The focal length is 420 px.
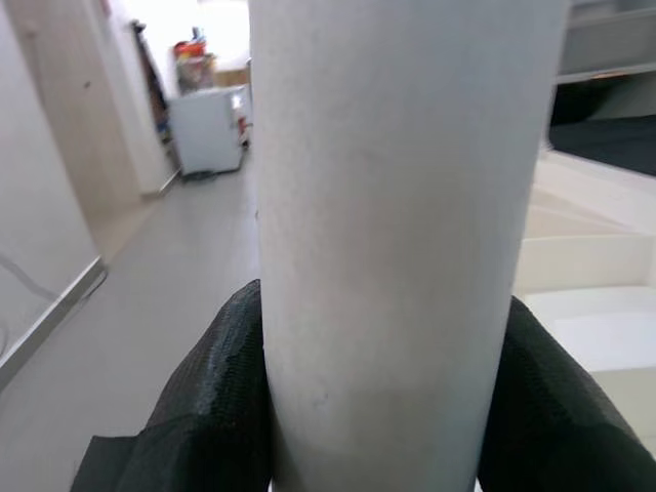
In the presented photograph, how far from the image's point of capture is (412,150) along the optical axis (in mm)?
52

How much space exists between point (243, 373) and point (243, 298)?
0.018 metres

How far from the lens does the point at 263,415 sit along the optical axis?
0.063 m

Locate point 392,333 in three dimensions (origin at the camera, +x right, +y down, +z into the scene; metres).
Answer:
(0.008, 0.011, 0.054)

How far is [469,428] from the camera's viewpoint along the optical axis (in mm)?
61

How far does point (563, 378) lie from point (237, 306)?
0.052 m

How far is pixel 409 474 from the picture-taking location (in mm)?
60

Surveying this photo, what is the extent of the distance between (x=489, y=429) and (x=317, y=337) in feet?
0.106

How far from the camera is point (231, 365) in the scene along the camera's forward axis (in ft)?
0.201

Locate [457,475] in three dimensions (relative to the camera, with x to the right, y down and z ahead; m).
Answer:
(0.019, 0.035, 0.063)

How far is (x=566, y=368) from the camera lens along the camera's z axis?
61 mm

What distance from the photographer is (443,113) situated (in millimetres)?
52

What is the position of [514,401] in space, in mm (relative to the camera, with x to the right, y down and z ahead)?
(27, 23, 61)

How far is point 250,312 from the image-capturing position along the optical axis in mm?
71

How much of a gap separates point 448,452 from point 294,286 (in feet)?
0.109

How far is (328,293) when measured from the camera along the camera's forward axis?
2.14 inches

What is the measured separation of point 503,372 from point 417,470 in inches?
0.78

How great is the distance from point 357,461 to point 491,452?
21 millimetres
